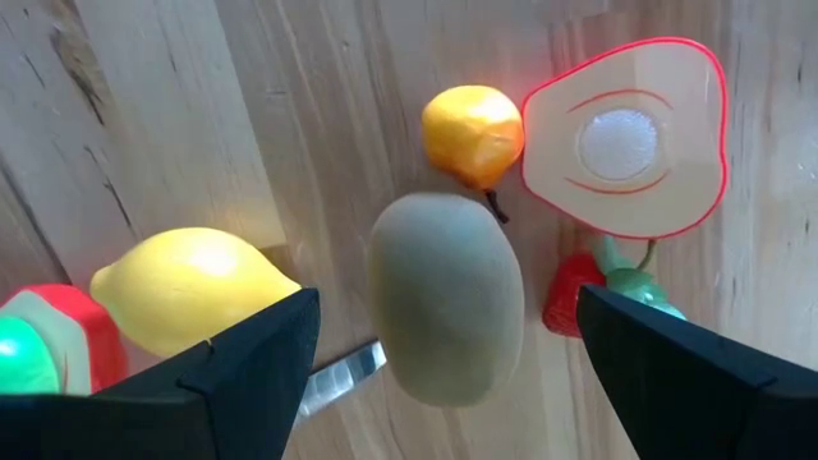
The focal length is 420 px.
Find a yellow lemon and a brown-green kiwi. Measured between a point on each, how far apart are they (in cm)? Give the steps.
Yellow lemon: pixel (194, 280), depth ≈ 12.4 cm
Brown-green kiwi: pixel (447, 302), depth ≈ 10.8 cm
Offset in the image plane ≈ 7.5 cm
Depth offset = 12.4 − 10.8 = 1.6 cm
Total distance = √(offset in the image plane² + depth offset²) = √(7.5² + 1.6²) = 7.7 cm
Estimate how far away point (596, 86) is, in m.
0.118
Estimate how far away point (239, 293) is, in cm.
12.9
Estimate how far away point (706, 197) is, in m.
0.116
